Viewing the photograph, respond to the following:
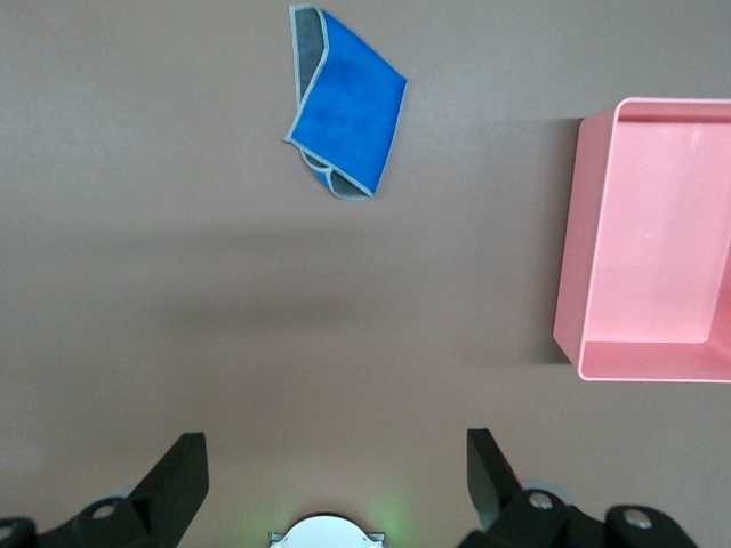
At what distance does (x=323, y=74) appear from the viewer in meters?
0.536

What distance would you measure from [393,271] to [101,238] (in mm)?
399

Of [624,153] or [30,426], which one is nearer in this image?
[624,153]

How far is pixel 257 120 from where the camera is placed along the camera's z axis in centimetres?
55.5

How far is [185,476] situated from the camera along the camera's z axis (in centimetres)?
13.1

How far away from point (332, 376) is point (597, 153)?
1.461ft

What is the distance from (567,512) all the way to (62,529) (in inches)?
4.71

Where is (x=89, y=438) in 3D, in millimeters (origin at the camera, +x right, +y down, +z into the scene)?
(-428, 251, 673)

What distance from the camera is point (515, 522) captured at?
0.097 m

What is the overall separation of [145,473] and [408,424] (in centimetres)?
42.0

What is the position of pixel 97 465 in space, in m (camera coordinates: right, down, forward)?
(-0.423, 0.297, 0.685)

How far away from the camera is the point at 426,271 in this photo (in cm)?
60.1

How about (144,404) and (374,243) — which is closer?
(374,243)

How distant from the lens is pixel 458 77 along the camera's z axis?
54.0 cm

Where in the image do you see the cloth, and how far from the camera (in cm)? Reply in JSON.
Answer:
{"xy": [344, 102], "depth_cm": 54.4}

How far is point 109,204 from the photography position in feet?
1.912

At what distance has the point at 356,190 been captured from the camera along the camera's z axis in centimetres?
57.2

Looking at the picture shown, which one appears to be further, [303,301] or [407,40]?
[303,301]
